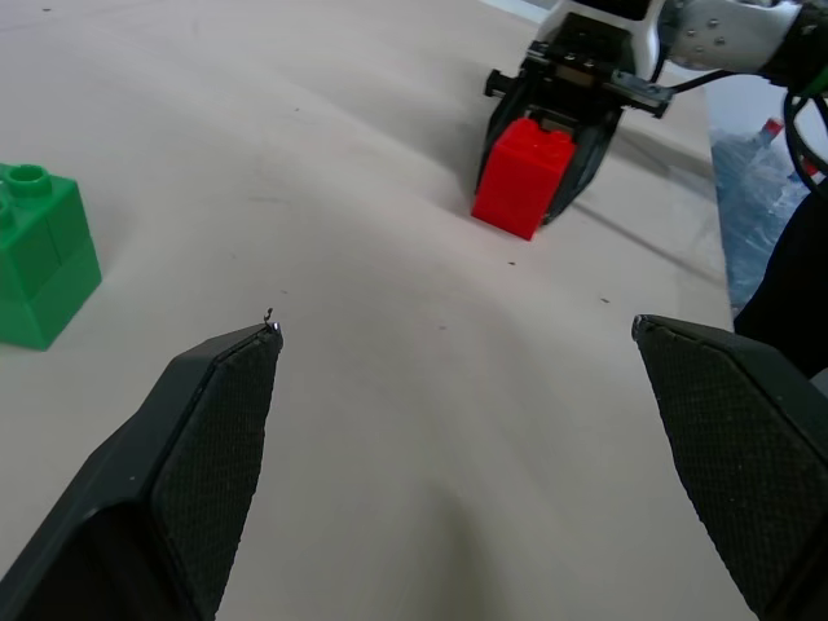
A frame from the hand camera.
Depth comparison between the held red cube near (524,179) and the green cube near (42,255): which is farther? The held red cube
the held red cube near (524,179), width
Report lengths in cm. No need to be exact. 3 cm
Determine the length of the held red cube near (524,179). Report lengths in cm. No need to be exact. 5 cm
